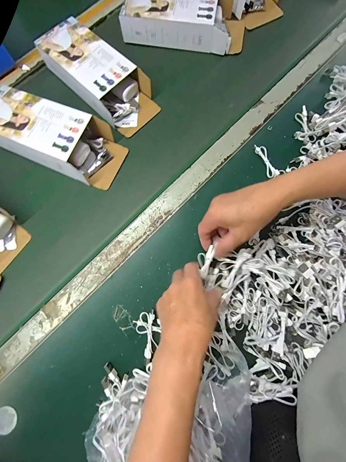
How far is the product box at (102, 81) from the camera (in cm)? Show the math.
Opposite edges: (49, 30), (149, 121)
Actual span ≈ 26.8 cm
Apparent span = √((149 - 49)² + (121 - 30)²) = 135 px
Focal length ≈ 220 px
Distance = focal length · actual span / apparent span = 220 · 26.8 / 135 = 43.7 cm
